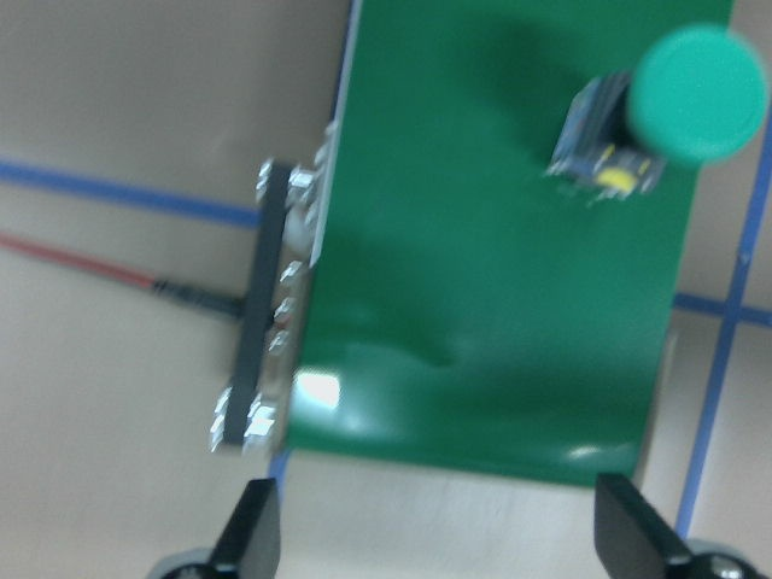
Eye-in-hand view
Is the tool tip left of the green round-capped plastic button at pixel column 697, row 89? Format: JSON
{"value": true}
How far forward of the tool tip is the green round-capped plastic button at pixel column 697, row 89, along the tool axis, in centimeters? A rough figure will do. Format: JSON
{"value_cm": 3}
